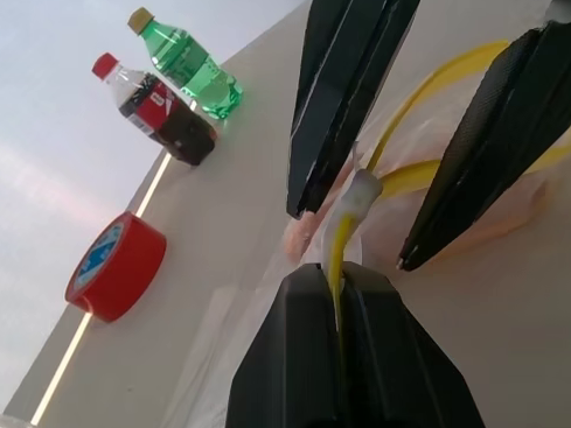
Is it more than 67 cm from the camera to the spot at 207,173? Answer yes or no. No.
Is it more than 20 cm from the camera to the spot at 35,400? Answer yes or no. Yes.
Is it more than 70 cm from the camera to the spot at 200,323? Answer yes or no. No.
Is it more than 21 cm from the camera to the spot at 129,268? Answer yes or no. Yes.
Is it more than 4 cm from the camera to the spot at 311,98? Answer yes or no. Yes.
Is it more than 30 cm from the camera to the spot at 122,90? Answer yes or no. Yes.
